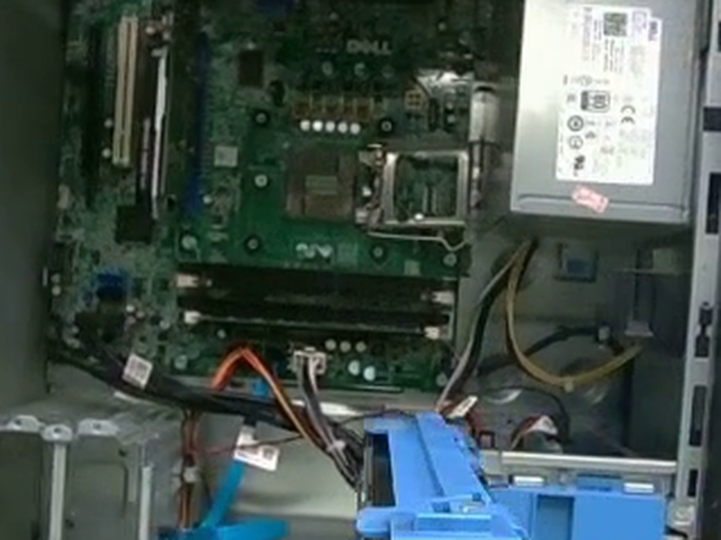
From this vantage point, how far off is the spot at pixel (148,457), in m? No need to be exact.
0.42 metres
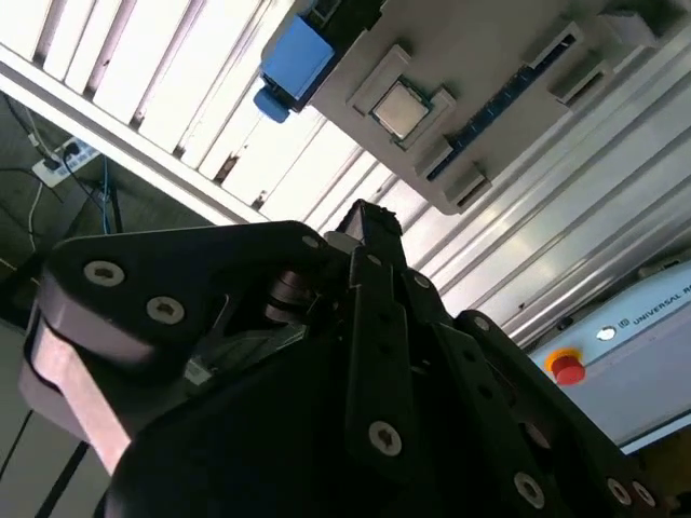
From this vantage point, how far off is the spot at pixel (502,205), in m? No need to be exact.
0.39 metres
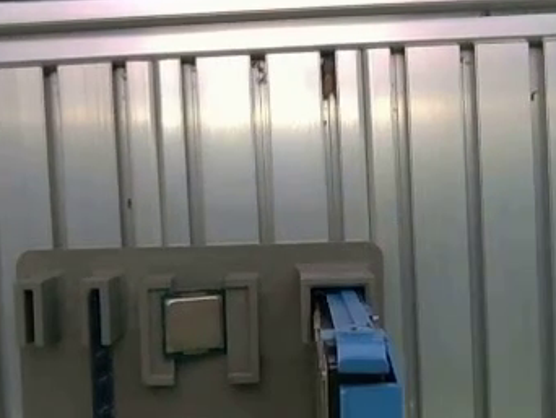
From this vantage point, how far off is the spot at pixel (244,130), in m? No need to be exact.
0.37 metres
